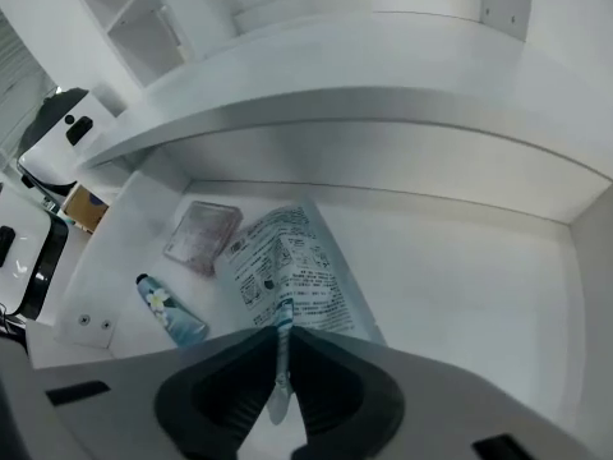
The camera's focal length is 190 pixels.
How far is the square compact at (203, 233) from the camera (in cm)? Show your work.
Physical span ≈ 8.2 cm
Edge pixels: (186, 266), (218, 205)
Apparent span = √((218 − 186)² + (266 − 205)²) = 69 px
Distance = focal length × physical span ÷ apparent span = 190 × 8.2 ÷ 69 = 22.6 cm
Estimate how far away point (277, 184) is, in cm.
23.5
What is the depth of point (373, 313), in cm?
13.3
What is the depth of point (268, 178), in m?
0.23
